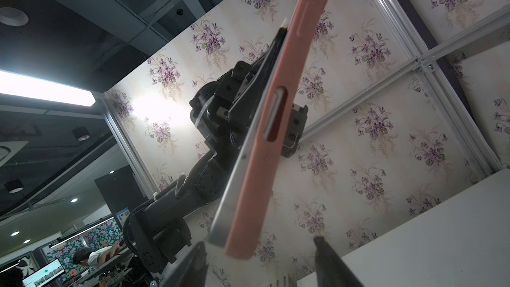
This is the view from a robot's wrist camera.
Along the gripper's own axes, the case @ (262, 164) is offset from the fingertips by 0 cm to the right, 5 cm up and 0 cm back.
